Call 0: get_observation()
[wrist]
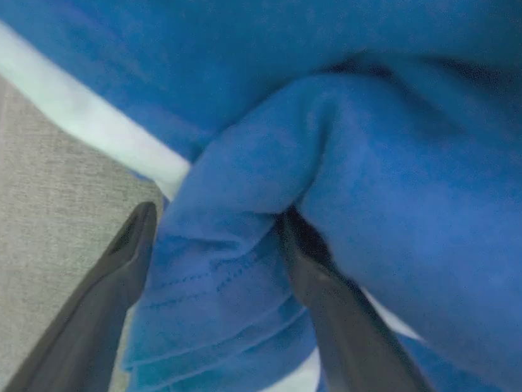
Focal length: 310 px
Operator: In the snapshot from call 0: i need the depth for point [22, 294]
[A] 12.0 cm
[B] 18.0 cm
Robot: [A] 12.0 cm
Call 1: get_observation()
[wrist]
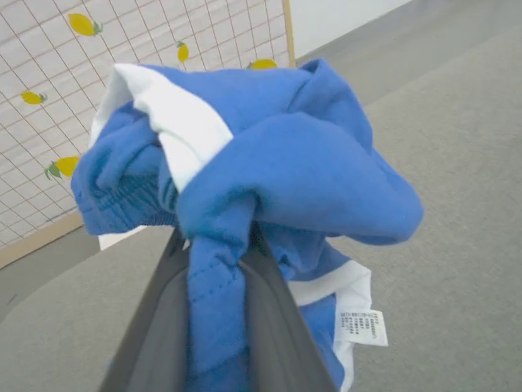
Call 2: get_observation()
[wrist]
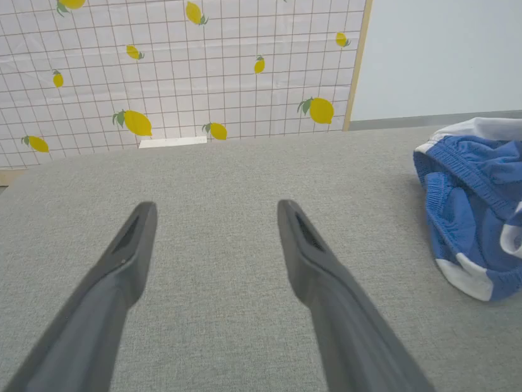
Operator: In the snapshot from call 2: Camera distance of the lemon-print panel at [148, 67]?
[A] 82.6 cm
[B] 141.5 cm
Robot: [A] 82.6 cm
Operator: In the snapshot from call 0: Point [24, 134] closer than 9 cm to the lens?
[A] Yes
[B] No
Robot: [B] No
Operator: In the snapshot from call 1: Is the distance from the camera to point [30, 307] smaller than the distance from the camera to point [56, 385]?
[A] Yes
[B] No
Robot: [B] No
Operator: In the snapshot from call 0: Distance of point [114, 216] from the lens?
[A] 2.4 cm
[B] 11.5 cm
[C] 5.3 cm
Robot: [B] 11.5 cm
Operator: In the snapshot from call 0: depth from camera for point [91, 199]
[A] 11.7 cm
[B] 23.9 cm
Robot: [A] 11.7 cm
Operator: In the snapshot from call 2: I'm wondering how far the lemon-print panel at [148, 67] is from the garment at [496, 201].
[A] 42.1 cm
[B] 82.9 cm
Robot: [B] 82.9 cm
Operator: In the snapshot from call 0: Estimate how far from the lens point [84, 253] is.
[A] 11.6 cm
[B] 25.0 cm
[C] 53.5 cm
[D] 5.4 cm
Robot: [A] 11.6 cm
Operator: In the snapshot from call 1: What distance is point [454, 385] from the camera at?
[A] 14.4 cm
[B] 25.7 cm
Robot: [B] 25.7 cm
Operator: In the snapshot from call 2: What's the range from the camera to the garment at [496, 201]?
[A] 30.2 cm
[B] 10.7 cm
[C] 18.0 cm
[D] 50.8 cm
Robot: [A] 30.2 cm
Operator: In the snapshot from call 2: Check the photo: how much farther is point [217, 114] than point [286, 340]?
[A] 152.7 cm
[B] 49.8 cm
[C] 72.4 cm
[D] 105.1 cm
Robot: [C] 72.4 cm
